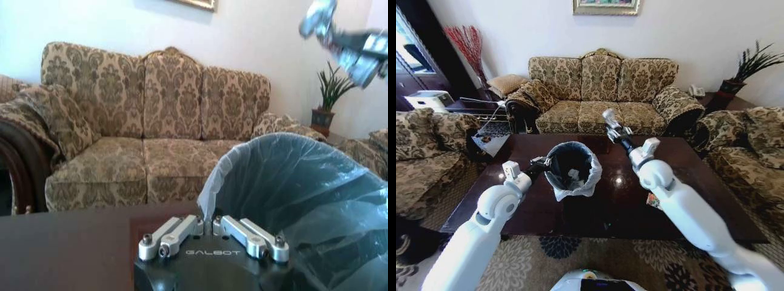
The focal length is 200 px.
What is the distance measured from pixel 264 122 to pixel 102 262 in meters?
1.719

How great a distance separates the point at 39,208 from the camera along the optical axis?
107.8cm

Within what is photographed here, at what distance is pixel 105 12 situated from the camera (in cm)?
174.5

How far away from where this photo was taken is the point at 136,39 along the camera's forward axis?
6.121ft

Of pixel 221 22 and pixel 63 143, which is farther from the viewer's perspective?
pixel 221 22

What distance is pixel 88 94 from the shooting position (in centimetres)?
153.4

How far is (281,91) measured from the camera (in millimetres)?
2469

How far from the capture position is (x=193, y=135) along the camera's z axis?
183.0 cm

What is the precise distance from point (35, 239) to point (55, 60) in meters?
1.214

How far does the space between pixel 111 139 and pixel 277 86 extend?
6.439 ft

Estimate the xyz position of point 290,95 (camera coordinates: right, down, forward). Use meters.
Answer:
(1.208, -0.491, 2.519)

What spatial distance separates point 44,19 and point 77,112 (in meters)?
0.815

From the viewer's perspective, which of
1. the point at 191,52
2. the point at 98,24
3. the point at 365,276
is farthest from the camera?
the point at 191,52

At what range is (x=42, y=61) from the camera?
4.766 ft

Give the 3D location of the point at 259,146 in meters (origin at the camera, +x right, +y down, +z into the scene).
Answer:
(0.096, -0.001, 0.296)

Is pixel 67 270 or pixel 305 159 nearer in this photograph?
pixel 305 159

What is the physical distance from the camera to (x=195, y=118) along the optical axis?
6.021 ft

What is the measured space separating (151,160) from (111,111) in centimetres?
53.4

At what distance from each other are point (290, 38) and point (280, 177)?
2477 millimetres

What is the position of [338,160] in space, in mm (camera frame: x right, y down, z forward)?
(198, 15, 272)

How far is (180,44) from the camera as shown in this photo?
1.999 meters

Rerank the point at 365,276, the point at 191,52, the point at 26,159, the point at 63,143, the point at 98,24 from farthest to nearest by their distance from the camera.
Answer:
the point at 191,52 → the point at 98,24 → the point at 63,143 → the point at 26,159 → the point at 365,276

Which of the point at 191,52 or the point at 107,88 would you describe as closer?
the point at 107,88
